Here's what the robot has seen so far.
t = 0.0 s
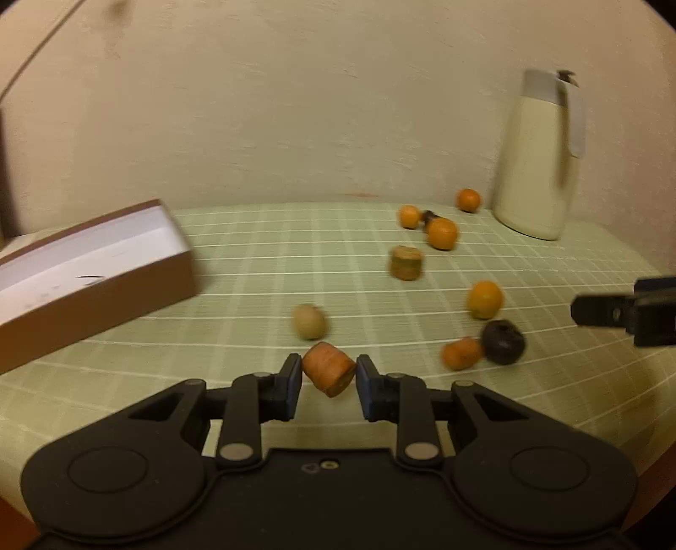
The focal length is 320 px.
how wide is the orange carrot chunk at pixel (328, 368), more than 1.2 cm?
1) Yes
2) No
1)
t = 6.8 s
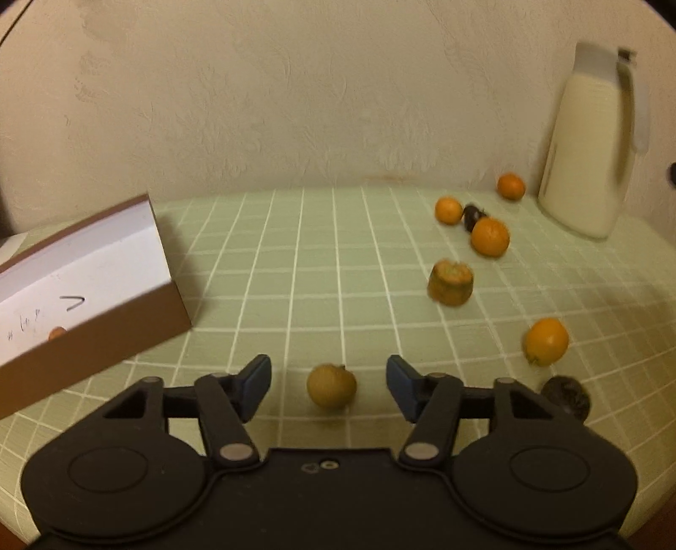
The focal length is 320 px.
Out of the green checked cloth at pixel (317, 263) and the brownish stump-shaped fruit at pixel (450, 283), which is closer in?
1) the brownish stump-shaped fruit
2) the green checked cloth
1)
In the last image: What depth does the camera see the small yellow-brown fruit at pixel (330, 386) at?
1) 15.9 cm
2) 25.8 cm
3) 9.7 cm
1)
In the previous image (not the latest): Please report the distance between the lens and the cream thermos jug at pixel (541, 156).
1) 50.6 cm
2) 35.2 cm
2)
